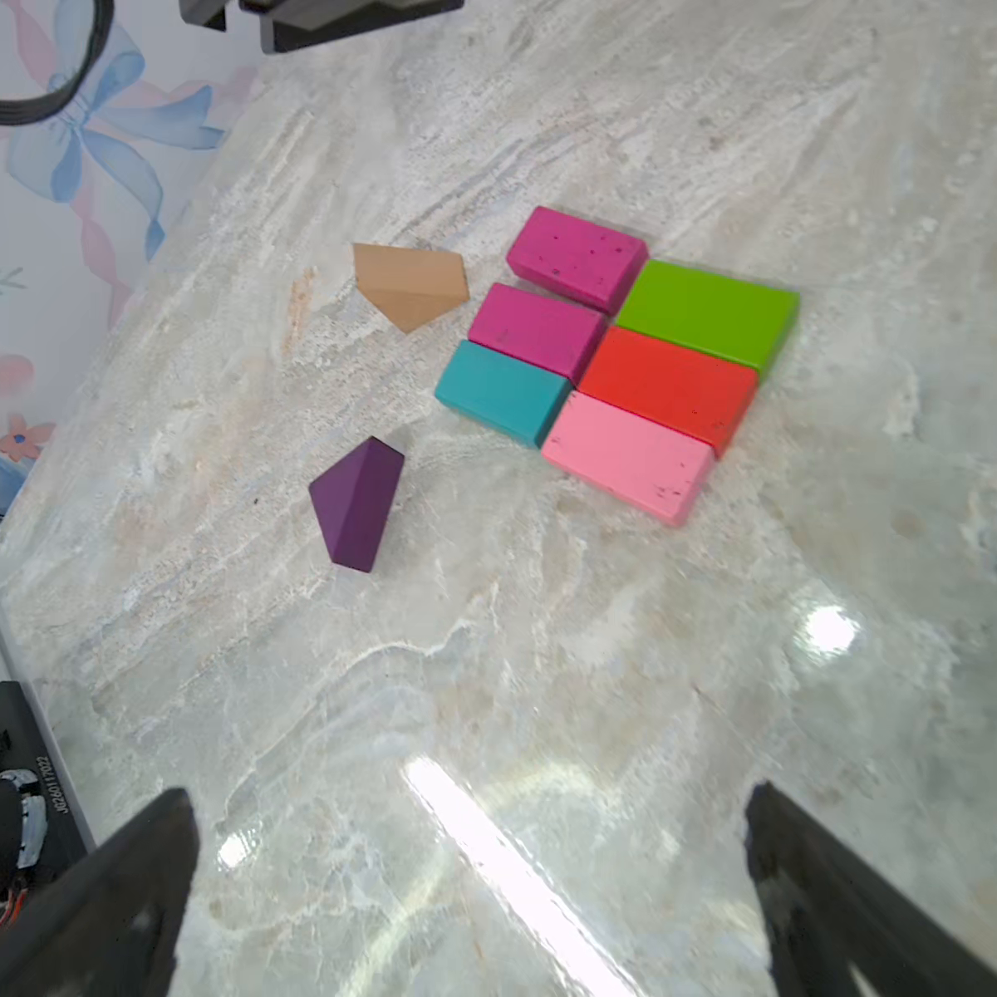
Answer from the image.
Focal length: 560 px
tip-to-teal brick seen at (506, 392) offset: Right 0 inches, up 1 inch, forward 7 inches.
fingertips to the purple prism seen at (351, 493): 7 inches.
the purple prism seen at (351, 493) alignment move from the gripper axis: The gripper should go 2 inches to the left and 1 inch down.
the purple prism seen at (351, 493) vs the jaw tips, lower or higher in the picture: Higher.
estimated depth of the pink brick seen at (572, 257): 10 inches.
